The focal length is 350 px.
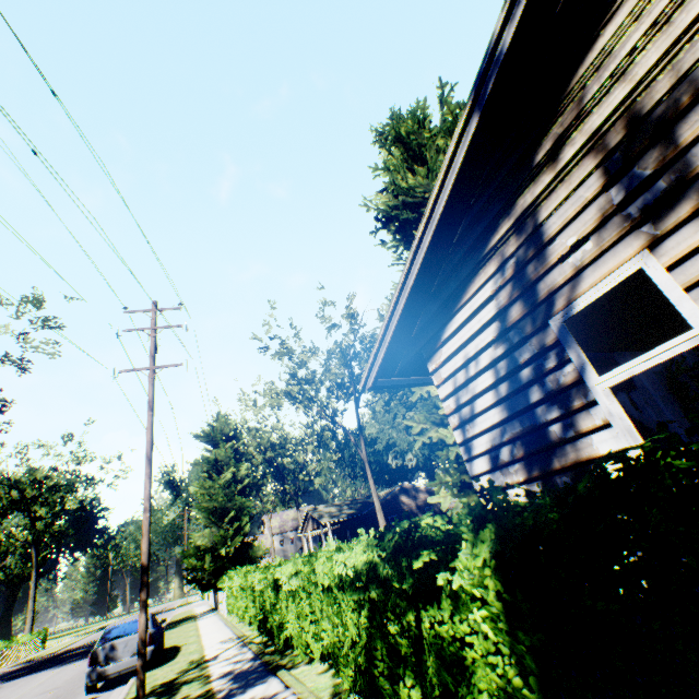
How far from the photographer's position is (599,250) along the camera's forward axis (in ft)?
10.8

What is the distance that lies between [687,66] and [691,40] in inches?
6.9

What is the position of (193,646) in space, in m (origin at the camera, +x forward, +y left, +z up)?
(13.34, 5.94, -11.32)

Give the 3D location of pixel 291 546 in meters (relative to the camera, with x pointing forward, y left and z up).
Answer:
(68.75, 11.49, -38.78)

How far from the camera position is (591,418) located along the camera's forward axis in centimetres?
337

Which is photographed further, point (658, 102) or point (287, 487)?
point (287, 487)

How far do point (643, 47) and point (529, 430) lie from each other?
365cm

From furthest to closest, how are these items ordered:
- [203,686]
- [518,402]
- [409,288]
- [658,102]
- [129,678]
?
[129,678] → [203,686] → [409,288] → [518,402] → [658,102]

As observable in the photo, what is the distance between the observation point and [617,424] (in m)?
3.15

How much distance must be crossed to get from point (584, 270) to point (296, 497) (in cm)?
5812

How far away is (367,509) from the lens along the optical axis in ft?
125

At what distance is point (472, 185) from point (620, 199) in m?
1.86

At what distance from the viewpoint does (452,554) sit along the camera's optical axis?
2.88 m

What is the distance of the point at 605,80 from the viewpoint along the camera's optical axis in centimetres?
321

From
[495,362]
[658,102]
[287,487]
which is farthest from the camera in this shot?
[287,487]

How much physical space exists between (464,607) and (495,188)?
444 centimetres

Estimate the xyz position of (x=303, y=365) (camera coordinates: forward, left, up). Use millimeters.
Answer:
(33094, 4395, -1500)

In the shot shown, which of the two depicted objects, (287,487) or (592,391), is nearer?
(592,391)

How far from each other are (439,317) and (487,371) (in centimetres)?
122

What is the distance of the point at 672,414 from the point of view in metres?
7.09

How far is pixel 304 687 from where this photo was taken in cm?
609

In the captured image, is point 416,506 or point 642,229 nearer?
point 642,229

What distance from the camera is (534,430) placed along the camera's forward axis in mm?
3926
